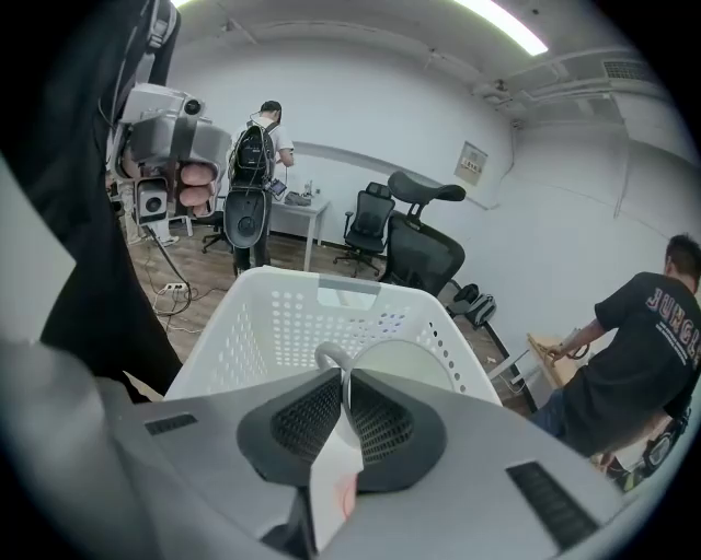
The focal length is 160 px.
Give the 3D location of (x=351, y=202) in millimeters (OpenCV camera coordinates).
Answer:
(57, -1265, 2350)

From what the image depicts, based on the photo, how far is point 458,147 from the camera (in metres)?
1.70

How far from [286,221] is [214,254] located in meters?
1.22

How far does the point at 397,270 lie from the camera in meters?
1.02

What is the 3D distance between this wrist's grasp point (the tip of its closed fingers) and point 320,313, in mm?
122

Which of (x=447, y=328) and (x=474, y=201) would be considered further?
(x=474, y=201)

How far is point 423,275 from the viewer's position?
0.83 m

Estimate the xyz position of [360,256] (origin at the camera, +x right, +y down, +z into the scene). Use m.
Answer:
(0.202, -0.439, 2.418)

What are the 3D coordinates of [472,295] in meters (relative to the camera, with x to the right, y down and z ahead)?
(1.938, 0.151, 2.200)

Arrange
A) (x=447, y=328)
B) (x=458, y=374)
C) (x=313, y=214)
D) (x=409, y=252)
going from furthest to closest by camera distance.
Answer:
(x=313, y=214), (x=409, y=252), (x=447, y=328), (x=458, y=374)

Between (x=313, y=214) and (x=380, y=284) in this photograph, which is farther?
(x=313, y=214)

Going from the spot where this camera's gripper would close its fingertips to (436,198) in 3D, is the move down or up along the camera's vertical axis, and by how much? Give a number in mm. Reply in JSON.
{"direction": "up", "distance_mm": 399}

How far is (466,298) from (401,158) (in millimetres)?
2290

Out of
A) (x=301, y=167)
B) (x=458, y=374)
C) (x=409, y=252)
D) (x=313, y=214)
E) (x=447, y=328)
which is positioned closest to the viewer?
(x=458, y=374)

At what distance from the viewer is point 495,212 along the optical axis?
2.06 metres

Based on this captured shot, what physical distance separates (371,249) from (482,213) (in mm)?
2191

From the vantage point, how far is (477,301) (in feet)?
6.89

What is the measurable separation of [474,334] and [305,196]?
301.6cm

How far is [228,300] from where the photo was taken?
14.8cm

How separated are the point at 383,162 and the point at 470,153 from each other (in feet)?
4.46

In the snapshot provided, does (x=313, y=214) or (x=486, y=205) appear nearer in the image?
(x=313, y=214)

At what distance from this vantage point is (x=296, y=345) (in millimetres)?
251

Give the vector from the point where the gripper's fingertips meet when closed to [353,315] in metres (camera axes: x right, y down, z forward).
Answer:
(0.015, -0.011, 0.124)

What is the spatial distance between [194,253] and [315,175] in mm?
1997

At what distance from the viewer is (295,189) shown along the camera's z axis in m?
2.23

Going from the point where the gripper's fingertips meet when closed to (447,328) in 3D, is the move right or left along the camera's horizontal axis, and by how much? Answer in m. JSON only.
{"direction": "right", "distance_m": 0.136}

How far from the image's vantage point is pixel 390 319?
0.767 ft
